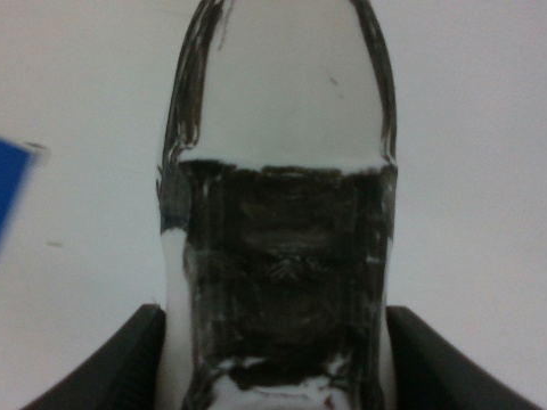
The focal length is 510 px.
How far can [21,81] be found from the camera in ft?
0.924

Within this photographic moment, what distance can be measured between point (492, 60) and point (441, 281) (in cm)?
12.6

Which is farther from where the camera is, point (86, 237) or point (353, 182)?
point (86, 237)

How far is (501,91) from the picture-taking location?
296mm

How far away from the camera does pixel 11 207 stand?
27.5 centimetres

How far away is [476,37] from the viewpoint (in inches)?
11.65

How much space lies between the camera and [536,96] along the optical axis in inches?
11.66

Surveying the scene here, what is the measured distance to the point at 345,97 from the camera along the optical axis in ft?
0.341

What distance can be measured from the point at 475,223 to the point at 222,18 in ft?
0.764

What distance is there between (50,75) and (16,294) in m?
0.122

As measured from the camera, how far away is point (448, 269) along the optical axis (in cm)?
29.3

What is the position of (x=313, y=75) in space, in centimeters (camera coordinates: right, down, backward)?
(0.8, -2.6, -10.2)

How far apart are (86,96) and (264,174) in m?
0.219

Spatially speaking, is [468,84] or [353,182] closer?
[353,182]

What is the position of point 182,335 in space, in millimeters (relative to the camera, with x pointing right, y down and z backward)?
(-17, 25, -98)

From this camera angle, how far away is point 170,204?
107mm

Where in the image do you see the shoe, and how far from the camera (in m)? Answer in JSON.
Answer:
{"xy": [277, 228], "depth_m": 0.097}
